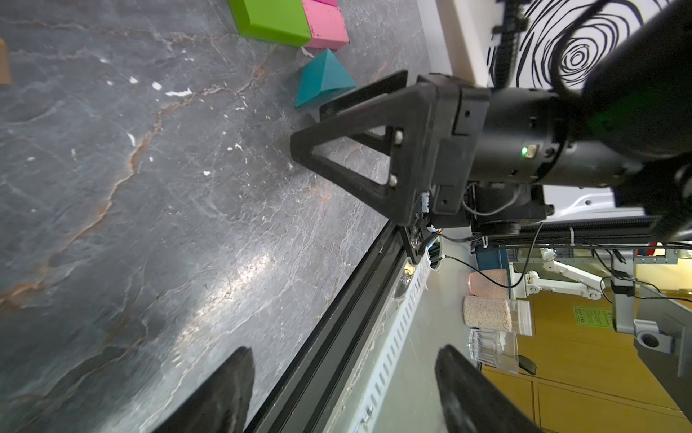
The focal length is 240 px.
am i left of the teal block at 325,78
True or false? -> False
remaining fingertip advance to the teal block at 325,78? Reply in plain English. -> It's 15.1 cm.
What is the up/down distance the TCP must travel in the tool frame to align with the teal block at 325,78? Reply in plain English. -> The teal block at 325,78 is 9.4 cm up.
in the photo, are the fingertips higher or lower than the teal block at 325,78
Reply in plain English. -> In the photo, the fingertips appear lower than the teal block at 325,78.
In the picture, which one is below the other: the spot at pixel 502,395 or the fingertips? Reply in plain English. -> In the picture, the spot at pixel 502,395 is below the fingertips.
